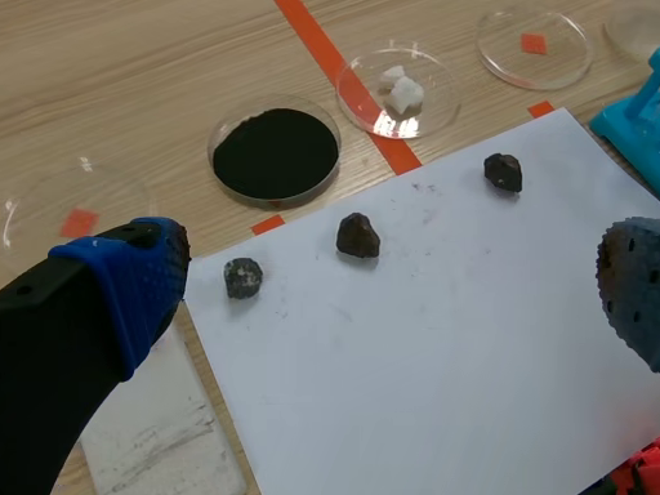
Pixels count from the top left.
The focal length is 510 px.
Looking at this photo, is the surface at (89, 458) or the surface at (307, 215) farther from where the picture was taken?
The surface at (307, 215), I'd say.
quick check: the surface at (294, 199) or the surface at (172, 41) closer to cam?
The nearer one is the surface at (294, 199).
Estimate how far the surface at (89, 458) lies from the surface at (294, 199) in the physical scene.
About 182 millimetres apart.
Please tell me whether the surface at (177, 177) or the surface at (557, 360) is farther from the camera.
That's the surface at (177, 177).
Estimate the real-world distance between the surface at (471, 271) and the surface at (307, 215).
roughly 108 millimetres
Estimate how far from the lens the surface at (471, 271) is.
Close to 306 millimetres.
